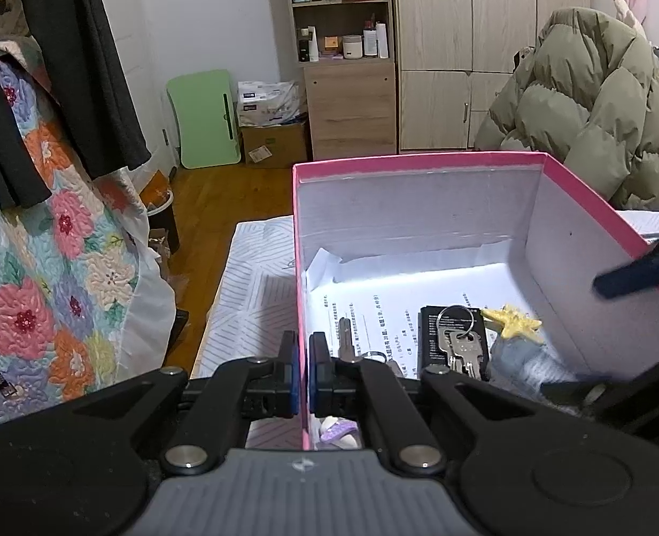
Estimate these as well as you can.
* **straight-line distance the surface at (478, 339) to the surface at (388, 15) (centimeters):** 182
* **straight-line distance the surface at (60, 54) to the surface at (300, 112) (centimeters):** 151
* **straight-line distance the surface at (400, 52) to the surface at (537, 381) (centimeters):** 180
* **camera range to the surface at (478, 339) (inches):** 10
